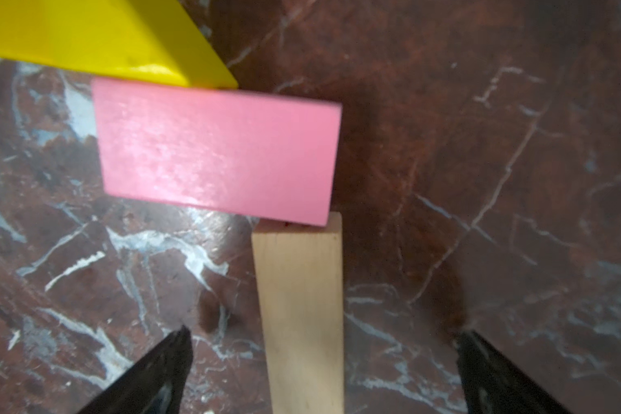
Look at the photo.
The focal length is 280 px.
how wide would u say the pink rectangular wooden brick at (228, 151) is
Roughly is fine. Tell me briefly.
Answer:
Around 1 inch, I'd say.
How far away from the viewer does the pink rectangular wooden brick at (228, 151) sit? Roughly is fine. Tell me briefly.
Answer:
3 inches.
